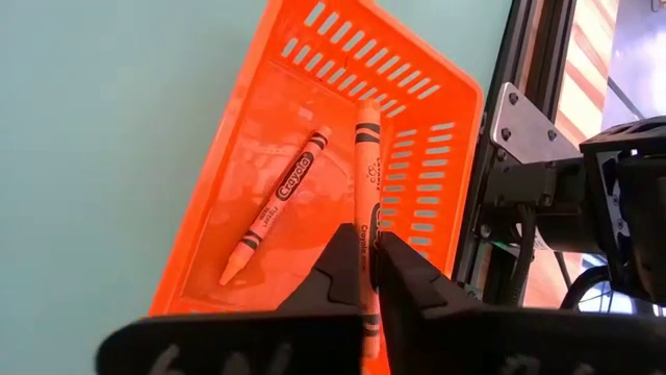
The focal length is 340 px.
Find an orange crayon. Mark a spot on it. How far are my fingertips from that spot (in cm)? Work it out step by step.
Where the fingertips would meet: pixel (371, 246), depth ≈ 10.9 cm
Orange crayon: pixel (253, 238), depth ≈ 15.3 cm
Ahead = object depth - fingertip depth = 15.3 - 10.9 = 4.4 cm
Right of the fingertips ≈ -4.9 cm
Down from the fingertips ≈ 0.4 cm
Distance = √(ahead² + right² + down²) = √(4.4² + (-4.9)² + 0.4²) = 6.6 cm
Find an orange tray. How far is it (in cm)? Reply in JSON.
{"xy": [336, 55], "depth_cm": 16.2}
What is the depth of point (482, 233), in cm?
22.6
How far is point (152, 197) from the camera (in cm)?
13.9
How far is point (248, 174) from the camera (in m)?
0.16
